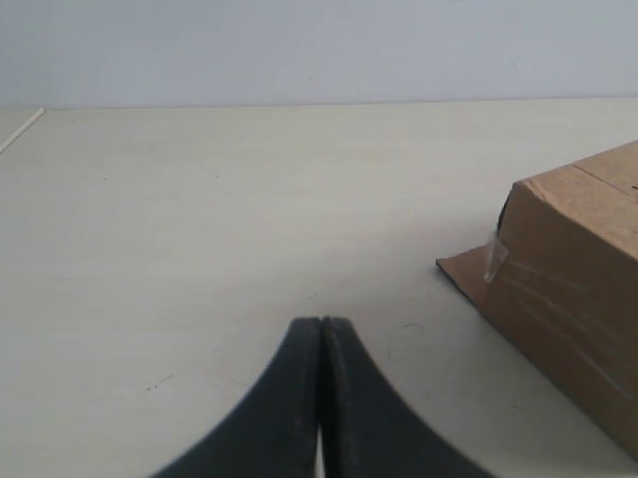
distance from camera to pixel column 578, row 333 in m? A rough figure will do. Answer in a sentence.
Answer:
The camera is separated from pixel column 578, row 333 by 0.29 m.
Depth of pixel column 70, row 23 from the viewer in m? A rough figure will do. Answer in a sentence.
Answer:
From the viewpoint of this photo, pixel column 70, row 23 is 0.62 m away.
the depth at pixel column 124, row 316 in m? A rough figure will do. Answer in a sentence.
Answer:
From where the picture was taken, pixel column 124, row 316 is about 0.38 m away.
